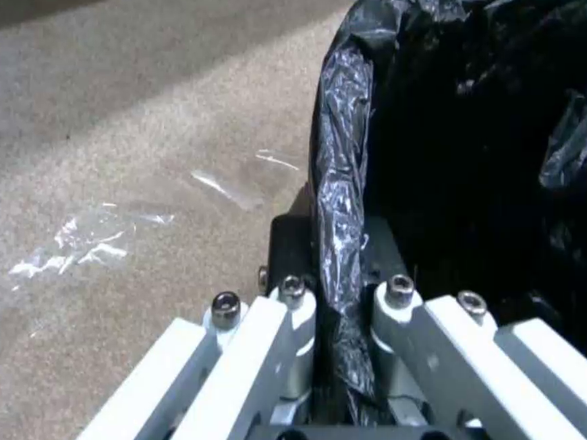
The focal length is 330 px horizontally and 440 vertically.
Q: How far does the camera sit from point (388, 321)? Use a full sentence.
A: Point (388, 321) is at a depth of 0.090 m.
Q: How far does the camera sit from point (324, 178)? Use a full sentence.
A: Point (324, 178) is at a depth of 0.112 m.
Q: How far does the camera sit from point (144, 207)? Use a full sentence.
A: Point (144, 207) is at a depth of 0.353 m.
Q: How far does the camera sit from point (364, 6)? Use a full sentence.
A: Point (364, 6) is at a depth of 0.140 m.
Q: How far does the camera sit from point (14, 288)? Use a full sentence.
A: Point (14, 288) is at a depth of 0.289 m.
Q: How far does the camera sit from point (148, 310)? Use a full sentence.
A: Point (148, 310) is at a depth of 0.319 m.
